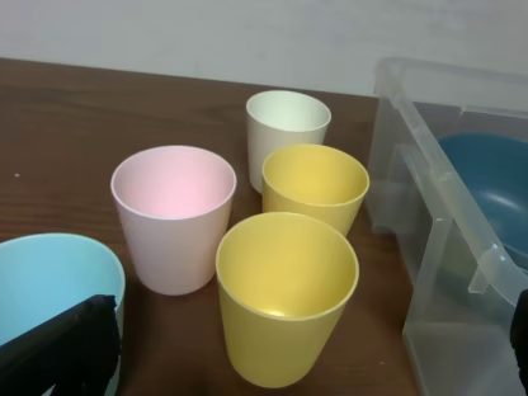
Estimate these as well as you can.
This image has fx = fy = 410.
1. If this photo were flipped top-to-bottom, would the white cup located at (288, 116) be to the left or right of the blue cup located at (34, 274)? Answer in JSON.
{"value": "right"}
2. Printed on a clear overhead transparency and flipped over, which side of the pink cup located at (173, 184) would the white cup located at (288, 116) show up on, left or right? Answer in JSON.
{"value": "left"}
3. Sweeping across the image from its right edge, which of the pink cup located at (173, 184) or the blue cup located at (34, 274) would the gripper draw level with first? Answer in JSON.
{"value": "the pink cup"}
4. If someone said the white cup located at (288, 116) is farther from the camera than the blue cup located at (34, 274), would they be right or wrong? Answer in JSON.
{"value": "right"}
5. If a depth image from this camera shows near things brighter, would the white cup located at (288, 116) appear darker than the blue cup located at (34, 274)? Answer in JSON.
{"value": "yes"}
